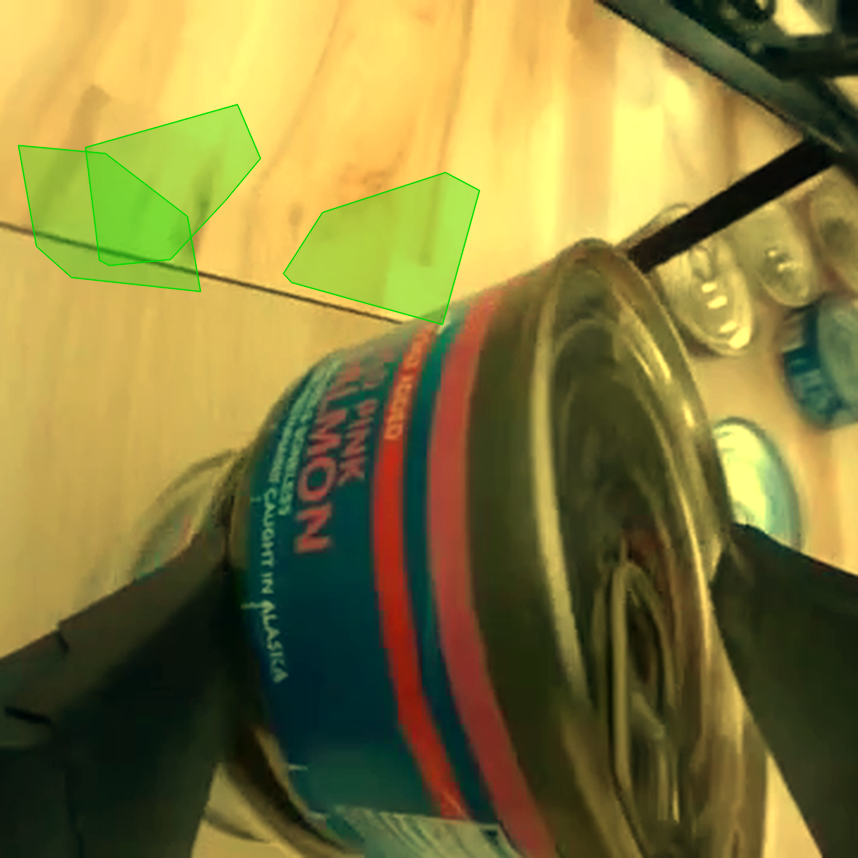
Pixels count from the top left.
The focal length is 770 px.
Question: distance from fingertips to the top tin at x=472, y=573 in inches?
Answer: 1.3in

